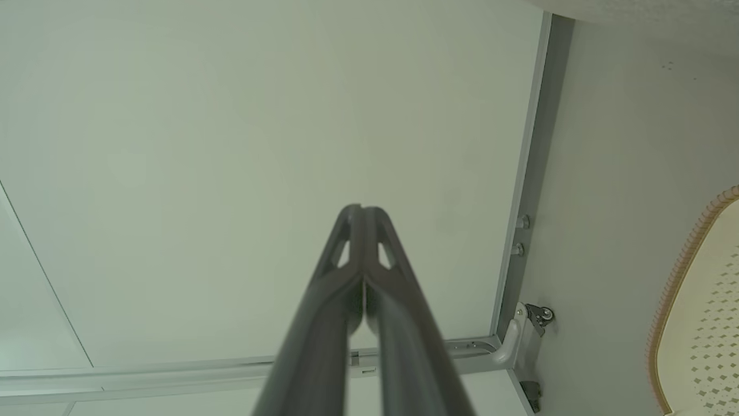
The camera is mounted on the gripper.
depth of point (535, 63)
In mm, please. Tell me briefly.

807 mm, roughly.

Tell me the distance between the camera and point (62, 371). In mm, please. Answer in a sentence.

It's 1106 mm away.

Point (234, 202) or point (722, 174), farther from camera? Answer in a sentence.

Point (234, 202) sits farther back.

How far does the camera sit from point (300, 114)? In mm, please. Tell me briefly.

Looks like 810 mm.

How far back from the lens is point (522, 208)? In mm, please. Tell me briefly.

Looks like 1013 mm.

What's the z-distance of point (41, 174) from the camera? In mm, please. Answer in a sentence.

It's about 813 mm away.

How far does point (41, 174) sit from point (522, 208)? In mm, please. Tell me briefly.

Best guess: 1136 mm.

